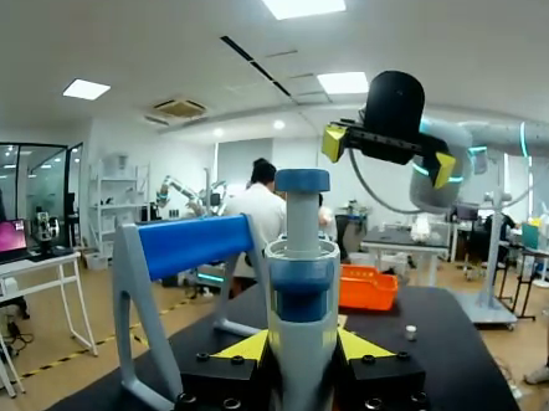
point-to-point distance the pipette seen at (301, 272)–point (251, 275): 1.8 meters.
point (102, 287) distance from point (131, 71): 2.6 meters.
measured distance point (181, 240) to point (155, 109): 4.5 meters.
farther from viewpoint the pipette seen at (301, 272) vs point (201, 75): Point (201, 75).
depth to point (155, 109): 4.0 meters.
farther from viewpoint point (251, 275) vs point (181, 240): Point (251, 275).
